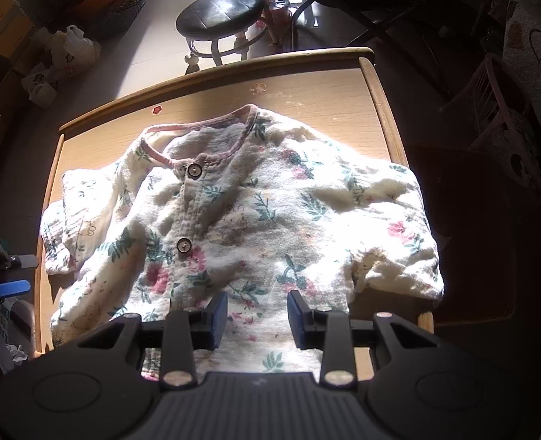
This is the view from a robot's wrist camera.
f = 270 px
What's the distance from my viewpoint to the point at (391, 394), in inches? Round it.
2 inches from the camera.
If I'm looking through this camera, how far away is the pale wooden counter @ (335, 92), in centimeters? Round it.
About 29 centimeters from the camera.
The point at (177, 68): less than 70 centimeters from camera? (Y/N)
N.
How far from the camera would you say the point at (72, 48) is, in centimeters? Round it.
Approximately 105 centimeters.
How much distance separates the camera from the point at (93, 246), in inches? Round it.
The camera is 11 inches from the point at (93, 246).
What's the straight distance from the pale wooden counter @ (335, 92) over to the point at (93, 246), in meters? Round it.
About 0.33 meters apart.
